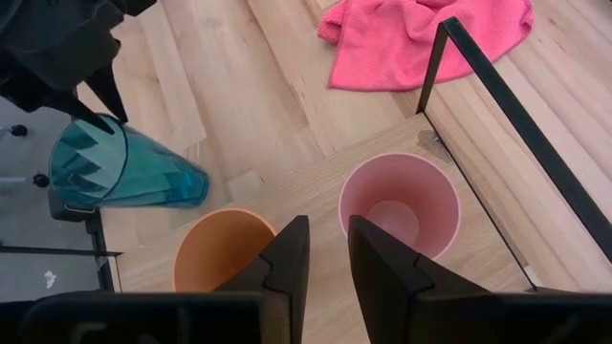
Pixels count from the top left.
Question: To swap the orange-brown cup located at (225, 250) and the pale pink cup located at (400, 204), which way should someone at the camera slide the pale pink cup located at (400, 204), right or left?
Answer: left

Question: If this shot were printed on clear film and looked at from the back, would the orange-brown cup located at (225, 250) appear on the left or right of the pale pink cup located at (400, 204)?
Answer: right

